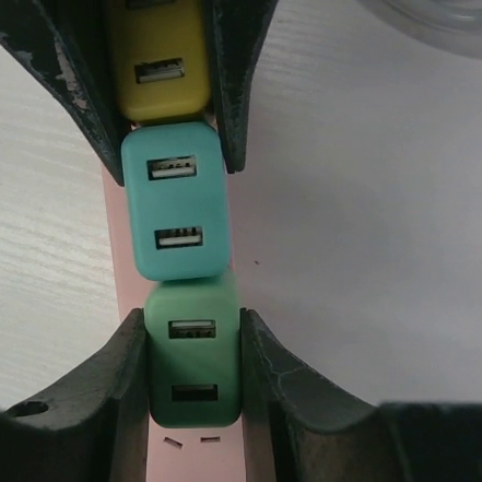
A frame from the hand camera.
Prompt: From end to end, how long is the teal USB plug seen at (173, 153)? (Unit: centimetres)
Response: Somewhere around 3.9 cm.

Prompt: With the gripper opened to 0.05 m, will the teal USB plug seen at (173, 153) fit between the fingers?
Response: yes

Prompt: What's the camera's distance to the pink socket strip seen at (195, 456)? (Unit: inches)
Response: Roughly 6.9 in.

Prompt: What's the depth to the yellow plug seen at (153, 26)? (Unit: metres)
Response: 0.115 m or so.

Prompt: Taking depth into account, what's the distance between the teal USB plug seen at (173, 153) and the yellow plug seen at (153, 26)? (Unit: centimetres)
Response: approx 3.1 cm

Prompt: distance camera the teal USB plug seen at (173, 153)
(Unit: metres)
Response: Estimated at 0.118 m.

